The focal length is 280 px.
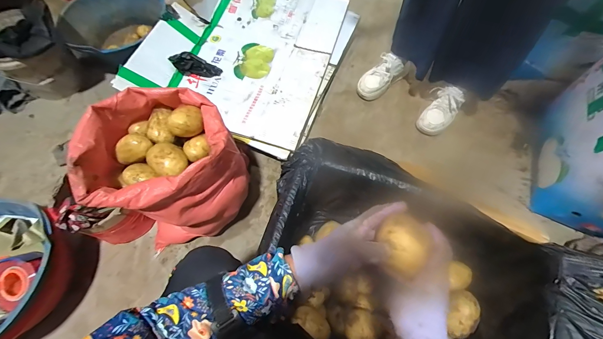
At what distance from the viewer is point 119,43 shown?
1.253m

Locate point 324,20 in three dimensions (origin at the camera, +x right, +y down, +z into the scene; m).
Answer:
(0.091, -0.592, 1.121)

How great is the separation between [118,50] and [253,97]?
0.634 metres

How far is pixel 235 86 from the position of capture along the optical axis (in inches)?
39.40

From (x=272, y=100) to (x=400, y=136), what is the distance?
0.471m

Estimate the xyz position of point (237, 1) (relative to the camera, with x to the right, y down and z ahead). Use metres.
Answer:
(-0.255, -0.672, 1.130)

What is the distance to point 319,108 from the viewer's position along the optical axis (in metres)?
1.052

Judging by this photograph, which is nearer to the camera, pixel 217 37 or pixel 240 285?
pixel 240 285

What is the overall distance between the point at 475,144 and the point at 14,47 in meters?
1.566

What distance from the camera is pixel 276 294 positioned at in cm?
34.2

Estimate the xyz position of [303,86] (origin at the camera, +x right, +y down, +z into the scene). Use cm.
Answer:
(0.5, -29.7, 100.8)

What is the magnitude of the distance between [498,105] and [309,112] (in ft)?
2.358

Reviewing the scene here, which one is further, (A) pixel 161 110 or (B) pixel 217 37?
(B) pixel 217 37

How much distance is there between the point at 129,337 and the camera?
0.302 meters

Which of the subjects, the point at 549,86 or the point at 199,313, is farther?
the point at 549,86

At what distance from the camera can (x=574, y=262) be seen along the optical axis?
18.13 inches

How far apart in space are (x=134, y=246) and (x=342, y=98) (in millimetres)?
883

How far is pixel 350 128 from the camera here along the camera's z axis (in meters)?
1.036

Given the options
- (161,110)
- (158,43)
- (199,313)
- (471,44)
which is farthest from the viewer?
(158,43)

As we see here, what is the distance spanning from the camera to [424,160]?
952mm

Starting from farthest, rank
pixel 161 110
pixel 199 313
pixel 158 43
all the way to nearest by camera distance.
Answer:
1. pixel 158 43
2. pixel 161 110
3. pixel 199 313

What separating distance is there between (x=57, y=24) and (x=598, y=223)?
1769mm

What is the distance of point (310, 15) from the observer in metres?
1.130
